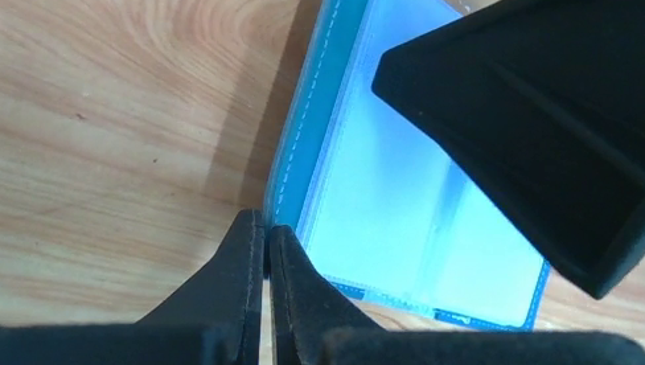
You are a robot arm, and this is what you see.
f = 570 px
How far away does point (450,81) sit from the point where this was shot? 140 millimeters.
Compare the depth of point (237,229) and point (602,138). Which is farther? Point (237,229).
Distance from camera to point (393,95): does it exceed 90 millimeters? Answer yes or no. Yes.
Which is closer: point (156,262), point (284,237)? Point (284,237).
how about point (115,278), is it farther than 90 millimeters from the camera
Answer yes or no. Yes.
